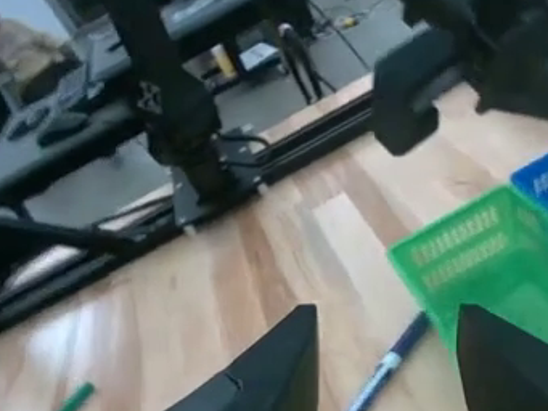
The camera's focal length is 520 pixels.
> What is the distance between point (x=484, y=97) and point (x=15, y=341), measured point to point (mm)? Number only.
640
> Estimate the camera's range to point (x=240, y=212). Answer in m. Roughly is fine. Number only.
0.67
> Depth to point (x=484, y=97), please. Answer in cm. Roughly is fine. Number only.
26
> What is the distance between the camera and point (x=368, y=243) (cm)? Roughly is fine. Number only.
50
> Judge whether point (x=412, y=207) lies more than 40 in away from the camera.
No.
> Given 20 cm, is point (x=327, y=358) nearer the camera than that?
No.
